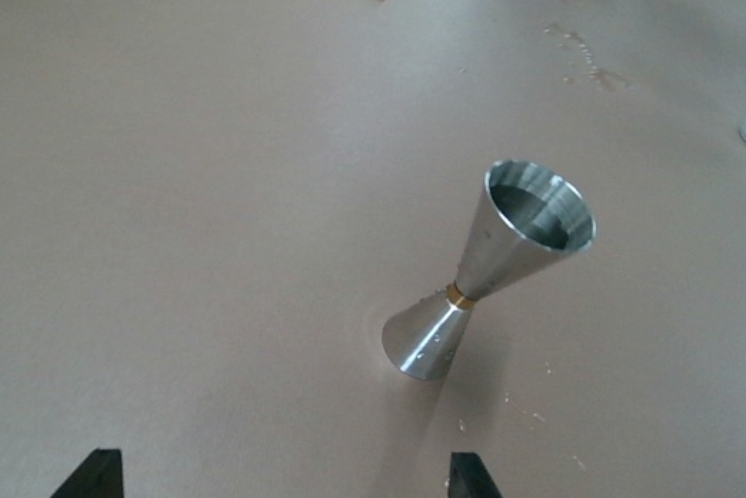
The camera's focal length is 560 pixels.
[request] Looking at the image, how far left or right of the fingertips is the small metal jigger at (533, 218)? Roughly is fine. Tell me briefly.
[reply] Probably 10 cm right.
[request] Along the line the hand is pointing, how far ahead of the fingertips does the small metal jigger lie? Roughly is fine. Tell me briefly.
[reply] The small metal jigger is 7 cm ahead.
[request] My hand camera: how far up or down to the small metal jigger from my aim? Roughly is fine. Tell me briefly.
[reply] Looks like 7 cm up.
